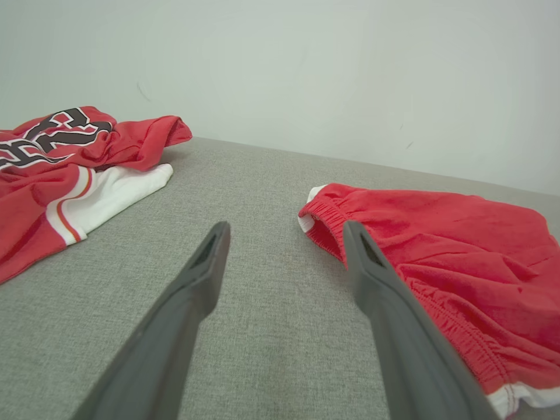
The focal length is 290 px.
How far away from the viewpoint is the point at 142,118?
1.861 ft

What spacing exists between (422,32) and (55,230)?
1.949 feet

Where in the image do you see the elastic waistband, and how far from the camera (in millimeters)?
(326, 219), 203 millimeters

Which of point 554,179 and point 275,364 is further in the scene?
point 554,179

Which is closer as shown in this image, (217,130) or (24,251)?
(24,251)

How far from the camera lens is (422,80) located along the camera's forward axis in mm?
522

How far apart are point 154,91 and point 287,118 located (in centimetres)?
26.1

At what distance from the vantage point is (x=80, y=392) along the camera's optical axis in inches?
5.48

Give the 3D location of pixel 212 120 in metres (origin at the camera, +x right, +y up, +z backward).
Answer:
(-0.135, 0.178, -0.566)

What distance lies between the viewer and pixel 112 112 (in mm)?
561

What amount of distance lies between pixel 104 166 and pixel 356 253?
26.2cm

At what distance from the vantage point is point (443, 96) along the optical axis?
0.536 m

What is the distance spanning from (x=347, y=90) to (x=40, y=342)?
548 millimetres

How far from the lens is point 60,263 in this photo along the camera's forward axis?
193 mm

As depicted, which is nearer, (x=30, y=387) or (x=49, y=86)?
(x=30, y=387)

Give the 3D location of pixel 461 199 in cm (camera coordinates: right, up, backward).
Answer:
(15.9, 0.9, -24.9)

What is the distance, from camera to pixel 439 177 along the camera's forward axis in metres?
0.418

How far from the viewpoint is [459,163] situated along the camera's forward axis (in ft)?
1.977
